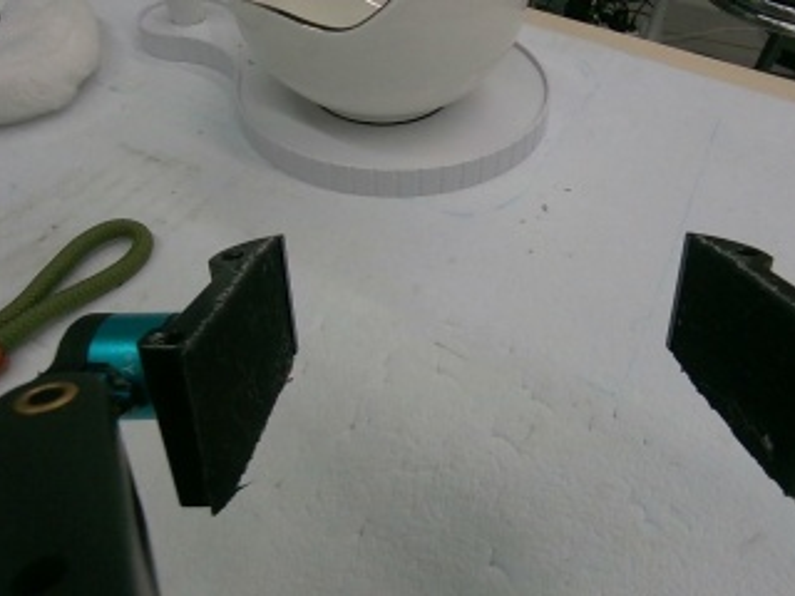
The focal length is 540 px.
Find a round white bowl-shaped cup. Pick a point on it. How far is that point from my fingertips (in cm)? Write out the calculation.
Where the fingertips would meet: at (481, 328), depth: about 11.2 cm
Round white bowl-shaped cup: at (383, 68), depth: about 21.4 cm
Forward = object depth - fingertip depth = 21.4 - 11.2 = 10.2 cm
Right of the fingertips: about -3.1 cm
Down from the fingertips: about -9.8 cm
Total distance = sqrt(forward^2 + right^2 + down^2) = sqrt(10.2^2 + (-3.1)^2 + (-9.8)^2) = 14.5 cm
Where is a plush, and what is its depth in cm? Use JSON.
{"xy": [6, 53], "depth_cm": 29.4}
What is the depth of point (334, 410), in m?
0.176
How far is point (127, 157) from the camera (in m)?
0.256
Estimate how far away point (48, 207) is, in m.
0.231
